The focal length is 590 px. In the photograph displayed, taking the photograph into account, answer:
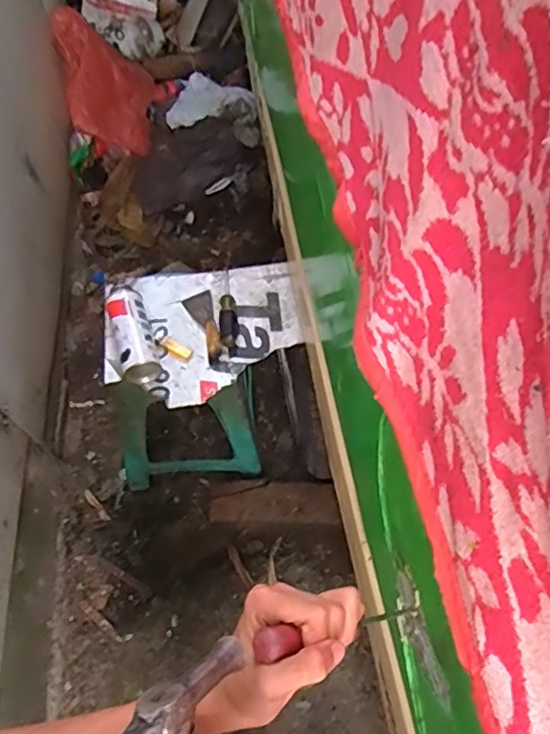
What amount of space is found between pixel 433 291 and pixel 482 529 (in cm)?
15.6

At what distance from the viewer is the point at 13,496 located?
115.3cm

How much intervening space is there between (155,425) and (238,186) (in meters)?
0.73

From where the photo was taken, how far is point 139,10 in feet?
6.13

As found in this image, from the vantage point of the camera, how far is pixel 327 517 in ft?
4.29

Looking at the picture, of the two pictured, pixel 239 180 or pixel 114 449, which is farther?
pixel 239 180

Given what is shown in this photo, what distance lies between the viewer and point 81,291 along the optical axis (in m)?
1.65

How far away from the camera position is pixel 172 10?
6.486 ft

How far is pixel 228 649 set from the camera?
11.84 inches

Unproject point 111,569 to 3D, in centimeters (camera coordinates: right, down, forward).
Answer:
(-37.6, 47.1, 134.0)

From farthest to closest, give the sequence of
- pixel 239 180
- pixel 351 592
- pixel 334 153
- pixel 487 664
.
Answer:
pixel 239 180 → pixel 334 153 → pixel 351 592 → pixel 487 664

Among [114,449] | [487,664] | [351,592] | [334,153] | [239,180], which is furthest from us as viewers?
[239,180]

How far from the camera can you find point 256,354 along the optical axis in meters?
1.09

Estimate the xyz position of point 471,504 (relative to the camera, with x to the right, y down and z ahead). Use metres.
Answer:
(0.122, 0.086, 0.353)

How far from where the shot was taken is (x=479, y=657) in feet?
1.17

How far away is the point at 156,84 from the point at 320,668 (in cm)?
179.2

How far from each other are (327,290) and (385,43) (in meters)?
0.67

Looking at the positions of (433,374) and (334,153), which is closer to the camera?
(433,374)

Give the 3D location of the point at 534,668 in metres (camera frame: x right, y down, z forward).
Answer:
(0.148, 0.171, 0.313)

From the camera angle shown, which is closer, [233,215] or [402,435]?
[402,435]

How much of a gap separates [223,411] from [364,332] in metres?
0.72

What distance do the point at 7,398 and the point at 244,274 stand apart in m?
0.53

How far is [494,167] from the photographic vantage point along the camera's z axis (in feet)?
1.04
